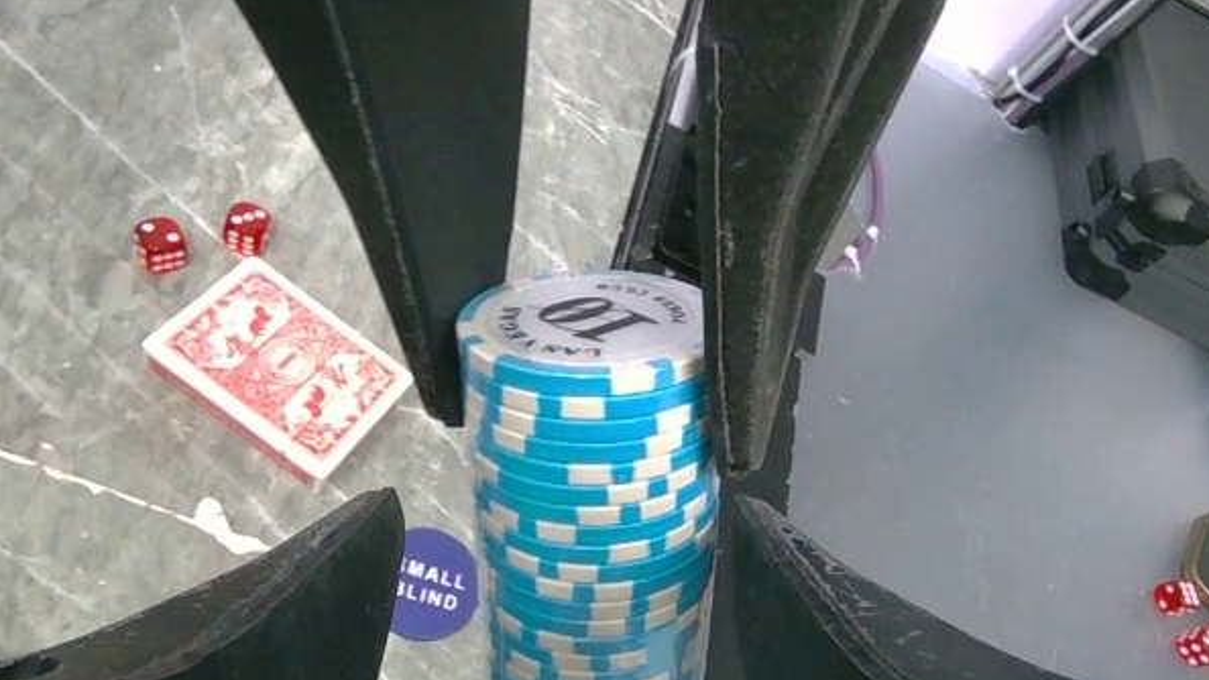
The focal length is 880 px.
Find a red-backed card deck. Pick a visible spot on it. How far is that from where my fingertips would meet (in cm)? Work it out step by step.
Where the fingertips would meet: pixel (562, 514), depth ≈ 14.9 cm
Red-backed card deck: pixel (261, 355), depth ≈ 36.6 cm
Forward = object depth - fingertip depth = 36.6 - 14.9 = 21.7 cm
Right of the fingertips ≈ -13.4 cm
Down from the fingertips ≈ -4.1 cm
Straight-line distance = √(forward² + right² + down²) = √(21.7² + (-13.4)² + (-4.1)²) = 25.8 cm
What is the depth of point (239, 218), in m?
0.394
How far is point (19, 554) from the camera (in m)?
0.314
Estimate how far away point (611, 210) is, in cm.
51.4
